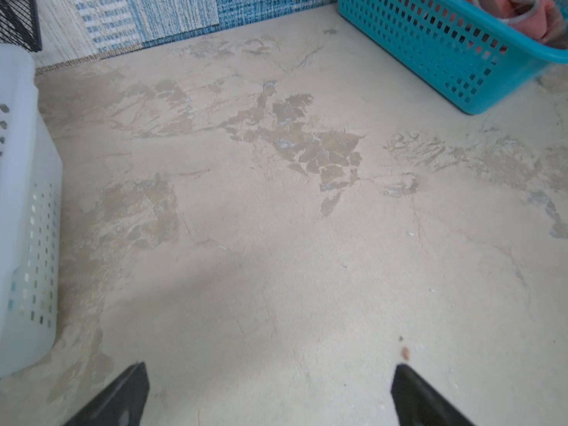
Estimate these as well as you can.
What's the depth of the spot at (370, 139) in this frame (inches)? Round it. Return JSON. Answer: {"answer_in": 13}
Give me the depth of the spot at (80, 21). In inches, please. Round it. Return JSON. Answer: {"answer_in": 13}
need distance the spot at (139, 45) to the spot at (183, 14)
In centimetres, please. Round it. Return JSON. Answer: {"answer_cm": 8}
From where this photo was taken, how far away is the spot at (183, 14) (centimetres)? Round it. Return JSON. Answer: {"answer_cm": 40}
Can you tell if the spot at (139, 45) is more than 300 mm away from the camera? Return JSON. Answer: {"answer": true}
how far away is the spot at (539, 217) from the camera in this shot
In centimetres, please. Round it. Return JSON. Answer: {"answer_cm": 29}
